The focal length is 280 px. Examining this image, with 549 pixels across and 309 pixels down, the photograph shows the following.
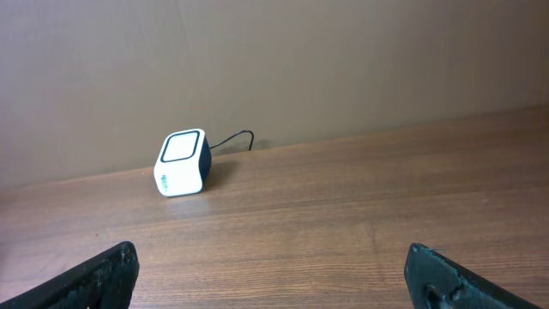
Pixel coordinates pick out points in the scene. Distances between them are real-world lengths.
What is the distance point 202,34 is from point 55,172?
0.56 meters

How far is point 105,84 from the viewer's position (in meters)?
0.63

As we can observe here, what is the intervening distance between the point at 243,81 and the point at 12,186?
28.49 inches

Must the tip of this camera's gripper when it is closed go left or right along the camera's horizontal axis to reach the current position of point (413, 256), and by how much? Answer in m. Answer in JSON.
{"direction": "right", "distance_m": 0.046}

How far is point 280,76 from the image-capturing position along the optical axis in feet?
1.97

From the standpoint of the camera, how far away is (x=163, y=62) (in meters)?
0.61

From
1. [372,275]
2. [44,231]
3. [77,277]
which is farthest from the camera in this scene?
[44,231]

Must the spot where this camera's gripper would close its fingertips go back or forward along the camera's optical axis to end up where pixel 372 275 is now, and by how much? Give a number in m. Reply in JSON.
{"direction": "forward", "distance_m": 0.199}

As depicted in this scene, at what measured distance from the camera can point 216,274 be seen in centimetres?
34.0

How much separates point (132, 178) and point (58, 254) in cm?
23.6

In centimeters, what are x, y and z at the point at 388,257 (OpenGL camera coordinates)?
(13.1, -11.6, -31.1)

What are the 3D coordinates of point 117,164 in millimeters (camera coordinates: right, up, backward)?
(-401, -27, -723)

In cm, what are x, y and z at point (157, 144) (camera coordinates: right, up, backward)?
(-28.5, 2.3, -69.2)

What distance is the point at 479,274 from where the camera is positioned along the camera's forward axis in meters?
0.27

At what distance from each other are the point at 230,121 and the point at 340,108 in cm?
25.5

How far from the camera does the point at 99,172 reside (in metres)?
0.74

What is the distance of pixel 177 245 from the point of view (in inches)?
15.86

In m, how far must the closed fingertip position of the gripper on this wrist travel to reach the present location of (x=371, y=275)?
0.25

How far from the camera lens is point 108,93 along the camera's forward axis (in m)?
0.64

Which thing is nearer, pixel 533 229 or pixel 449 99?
pixel 533 229

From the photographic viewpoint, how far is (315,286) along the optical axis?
0.30m

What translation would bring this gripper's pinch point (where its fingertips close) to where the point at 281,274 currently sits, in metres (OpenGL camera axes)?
(0.012, -0.104, -0.225)

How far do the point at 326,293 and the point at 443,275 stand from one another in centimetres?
24.1

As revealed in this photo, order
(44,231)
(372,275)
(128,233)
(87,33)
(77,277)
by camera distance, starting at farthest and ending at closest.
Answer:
(87,33) → (44,231) → (128,233) → (372,275) → (77,277)

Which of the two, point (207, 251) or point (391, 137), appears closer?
point (207, 251)

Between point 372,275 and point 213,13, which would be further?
point 213,13

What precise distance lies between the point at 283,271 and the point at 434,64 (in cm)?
51.0
